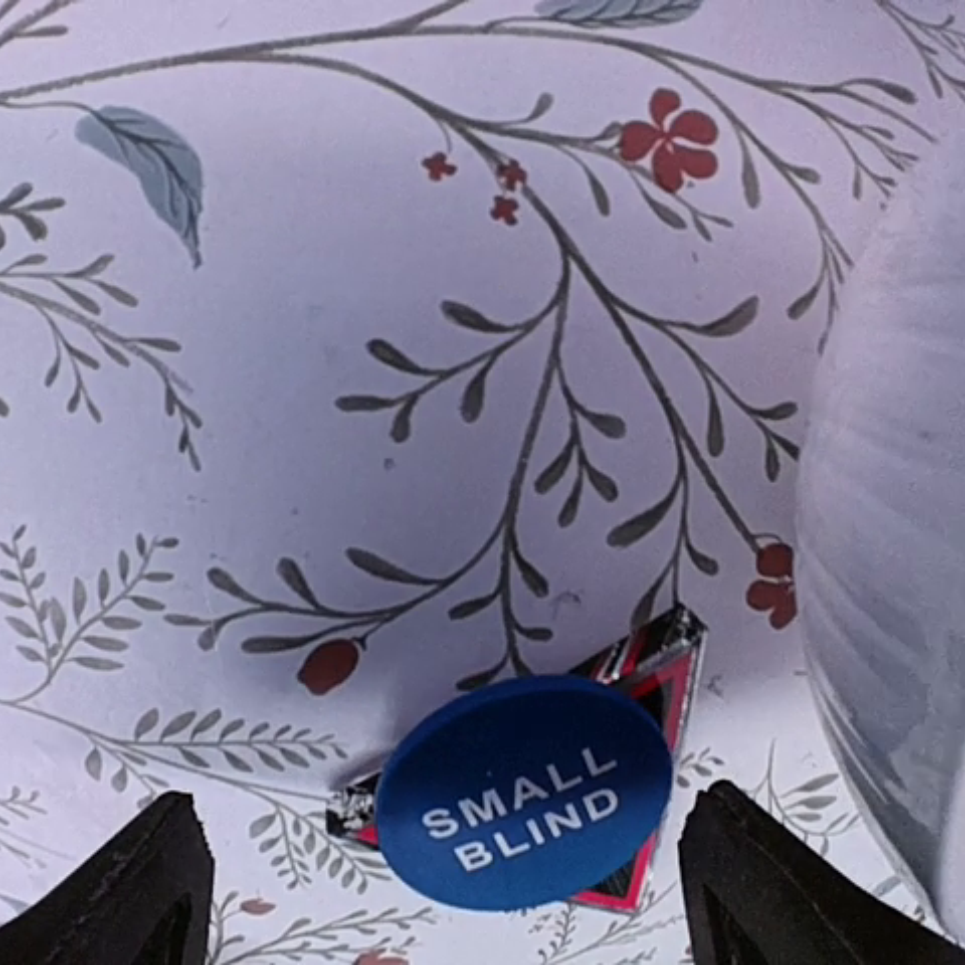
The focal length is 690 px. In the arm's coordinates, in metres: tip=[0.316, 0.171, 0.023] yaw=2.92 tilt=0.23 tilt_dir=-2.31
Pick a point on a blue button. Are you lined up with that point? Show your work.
Blue button: at (529, 785)
Where the gripper would land: (445, 821)
Error right in the picture ≈ 0.012 m
Error up in the picture ≈ 0.006 m
Picture right, in the arm's axes = (cos(yaw), sin(yaw)) = (cos(2.92), sin(2.92)) = (-0.976, 0.220)
Picture up, in the arm's axes = (-sin(yaw), cos(yaw)) = (-0.220, -0.976)
Move = error right · picture right + error up · picture up = 0.012 · (-0.976, 0.220) + 0.006 · (-0.220, -0.976) = (-0.013, -0.003) m
Target = tip + move = (0.316, 0.171) + (-0.013, -0.003) = (0.303, 0.168) m
Length of the move = √((-0.013)² + (-0.003)²) = 0.013 m
Lined up (within 0.02 m)? 0.013 < 0.02, so yes
